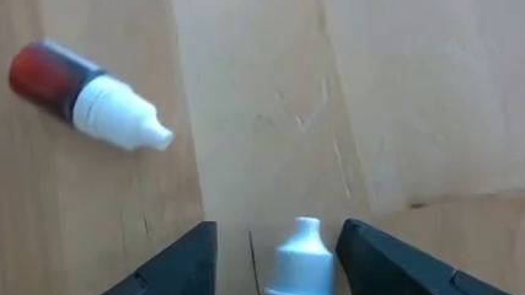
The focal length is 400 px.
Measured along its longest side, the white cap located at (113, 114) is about 24mm.
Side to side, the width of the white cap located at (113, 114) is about 13mm.
